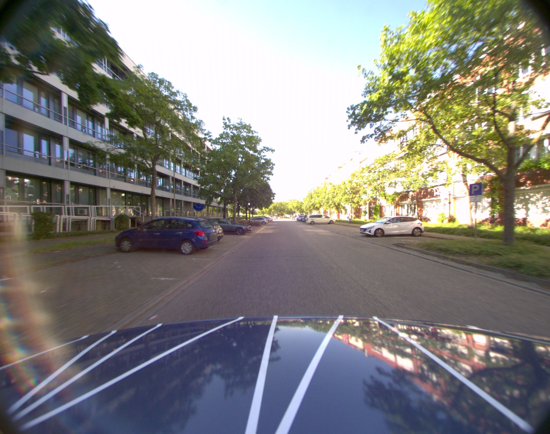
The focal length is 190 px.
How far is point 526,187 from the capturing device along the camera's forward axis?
1376 cm

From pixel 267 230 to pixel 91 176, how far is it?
17.2m

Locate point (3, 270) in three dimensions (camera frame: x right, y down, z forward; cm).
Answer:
(-765, 143, 542)

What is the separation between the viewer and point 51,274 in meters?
5.43

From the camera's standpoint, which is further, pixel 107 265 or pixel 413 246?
pixel 413 246

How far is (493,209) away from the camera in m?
15.2

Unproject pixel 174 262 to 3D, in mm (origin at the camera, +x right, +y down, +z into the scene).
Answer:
(-3720, 1577, 7044)

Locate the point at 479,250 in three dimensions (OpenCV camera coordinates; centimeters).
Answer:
(708, 108, 671)

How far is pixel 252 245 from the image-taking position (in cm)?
1142

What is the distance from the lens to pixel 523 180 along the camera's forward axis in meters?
14.1

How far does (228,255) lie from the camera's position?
8503 mm

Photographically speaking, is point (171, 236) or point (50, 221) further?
point (50, 221)

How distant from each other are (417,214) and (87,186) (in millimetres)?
37431

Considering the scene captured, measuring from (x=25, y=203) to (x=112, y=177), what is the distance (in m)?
8.98

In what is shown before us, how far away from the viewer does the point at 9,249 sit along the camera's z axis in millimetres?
8314

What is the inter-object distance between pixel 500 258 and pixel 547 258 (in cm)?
91

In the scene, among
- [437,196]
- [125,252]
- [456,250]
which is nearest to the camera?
[456,250]

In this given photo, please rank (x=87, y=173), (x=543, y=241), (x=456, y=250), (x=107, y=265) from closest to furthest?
(x=107, y=265) < (x=456, y=250) < (x=543, y=241) < (x=87, y=173)

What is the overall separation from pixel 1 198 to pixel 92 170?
8.31 metres

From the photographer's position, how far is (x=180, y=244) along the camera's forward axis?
303 inches

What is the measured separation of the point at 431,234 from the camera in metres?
14.3

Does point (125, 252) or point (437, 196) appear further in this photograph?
point (437, 196)

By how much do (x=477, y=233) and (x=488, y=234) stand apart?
1.96 ft
